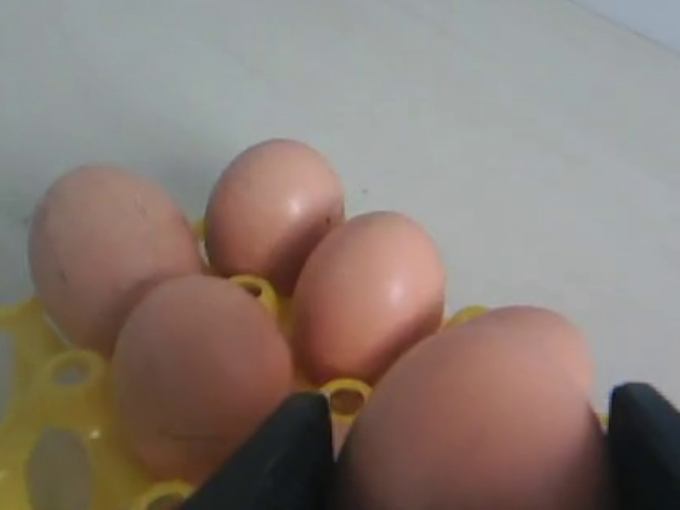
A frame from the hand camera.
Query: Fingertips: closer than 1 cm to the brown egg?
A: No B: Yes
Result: A
